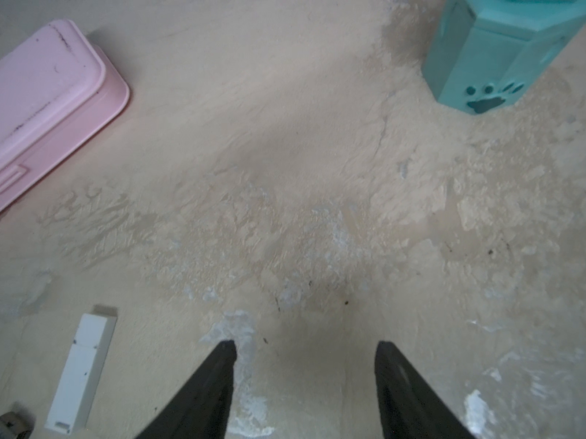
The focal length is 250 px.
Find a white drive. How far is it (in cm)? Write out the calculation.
Position in the image: (81, 372)
Opposite edges: (64, 366), (99, 378)
Size in the image = √((99 − 64)² + (378 − 366)²) = 37 px
Physical size ≈ 2.1 cm
Depth = focal length × physical size ÷ size in the image = 250 × 2.1 ÷ 37 = 14.2 cm
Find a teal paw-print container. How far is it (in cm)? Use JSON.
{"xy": [498, 57], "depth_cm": 12.0}
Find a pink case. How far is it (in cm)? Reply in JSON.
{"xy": [26, 114], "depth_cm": 17.2}
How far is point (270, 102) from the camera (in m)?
0.18
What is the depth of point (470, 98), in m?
0.14
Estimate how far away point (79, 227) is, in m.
0.18
